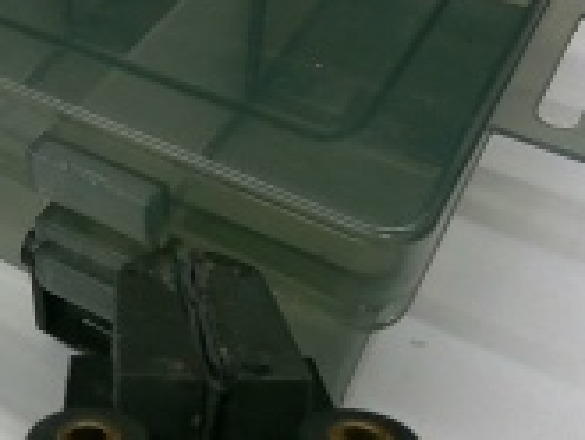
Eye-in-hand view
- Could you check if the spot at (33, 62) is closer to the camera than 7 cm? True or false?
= False
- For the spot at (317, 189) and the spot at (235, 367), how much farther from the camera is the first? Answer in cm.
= 2.6
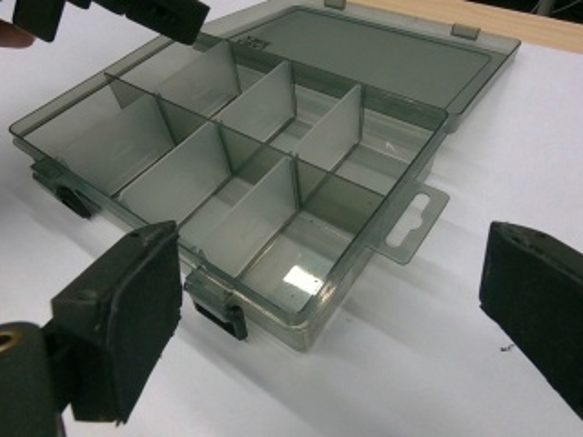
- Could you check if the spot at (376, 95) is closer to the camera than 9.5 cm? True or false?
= False
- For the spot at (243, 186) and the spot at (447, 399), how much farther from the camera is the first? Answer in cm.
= 7.6
